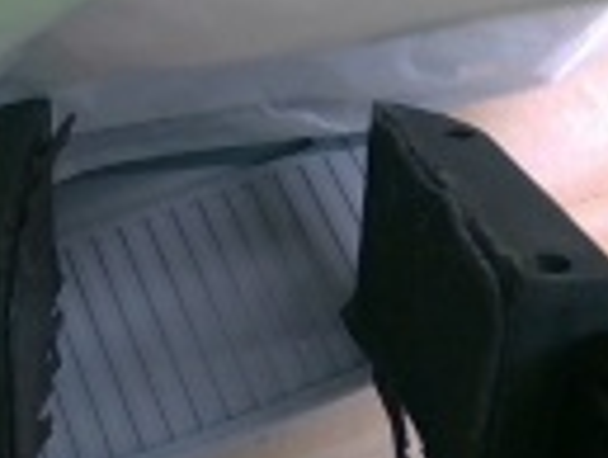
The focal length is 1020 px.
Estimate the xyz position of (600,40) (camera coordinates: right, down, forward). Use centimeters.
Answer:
(4.6, -3.0, 17.1)

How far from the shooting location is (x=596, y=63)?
172 millimetres

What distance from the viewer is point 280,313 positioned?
0.381 ft

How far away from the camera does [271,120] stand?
0.13 metres

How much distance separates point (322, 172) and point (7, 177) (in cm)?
5.3

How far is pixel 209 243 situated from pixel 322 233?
1.4 cm

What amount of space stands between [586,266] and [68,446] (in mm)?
56

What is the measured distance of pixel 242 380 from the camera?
11.1cm

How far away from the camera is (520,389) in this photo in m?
0.08

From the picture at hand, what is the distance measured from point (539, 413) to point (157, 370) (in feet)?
0.14

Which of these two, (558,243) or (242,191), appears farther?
(242,191)

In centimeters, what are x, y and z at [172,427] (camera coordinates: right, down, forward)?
(-1.4, 2.1, 10.8)

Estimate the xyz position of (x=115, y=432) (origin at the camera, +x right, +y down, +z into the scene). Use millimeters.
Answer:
(-20, 21, 107)

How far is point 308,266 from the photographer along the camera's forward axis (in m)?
0.12

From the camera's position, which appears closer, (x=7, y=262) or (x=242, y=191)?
(x=7, y=262)

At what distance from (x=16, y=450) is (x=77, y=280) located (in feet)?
0.13

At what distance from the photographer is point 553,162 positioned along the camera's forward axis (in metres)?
0.16

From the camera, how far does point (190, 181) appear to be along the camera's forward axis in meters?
0.12

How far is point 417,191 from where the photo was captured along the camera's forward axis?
92 millimetres

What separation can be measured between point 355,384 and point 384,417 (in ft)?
0.04
